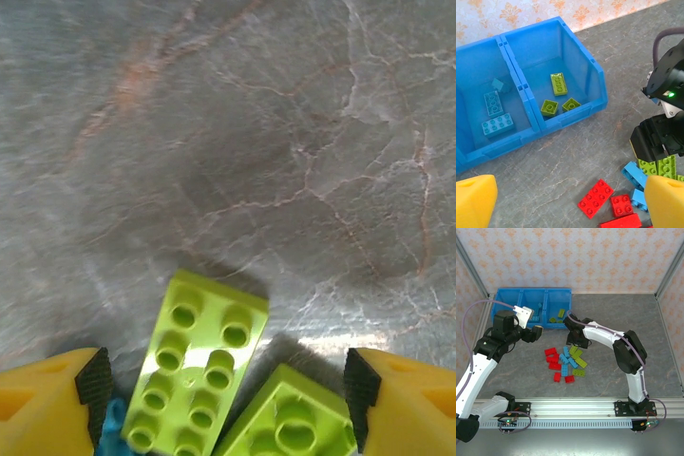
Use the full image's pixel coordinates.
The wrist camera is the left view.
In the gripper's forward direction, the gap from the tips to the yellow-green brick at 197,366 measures 1.7cm.
